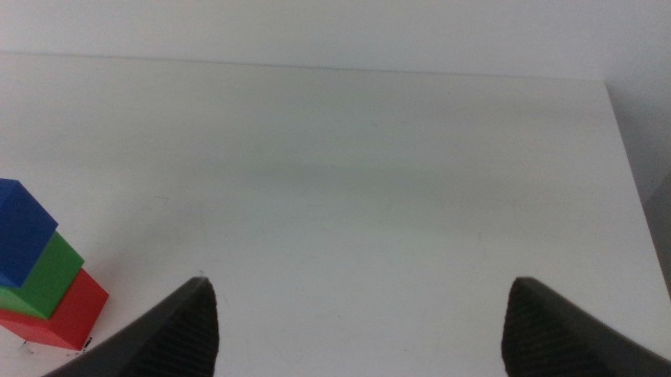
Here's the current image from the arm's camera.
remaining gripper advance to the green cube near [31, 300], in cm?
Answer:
Approximately 17 cm.
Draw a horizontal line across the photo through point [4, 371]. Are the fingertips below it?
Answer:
No.
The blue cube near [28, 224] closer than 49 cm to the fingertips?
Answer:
Yes.
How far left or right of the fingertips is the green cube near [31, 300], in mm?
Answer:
That's 212 mm left.
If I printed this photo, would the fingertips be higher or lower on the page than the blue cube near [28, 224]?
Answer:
The fingertips are lower in the photo.
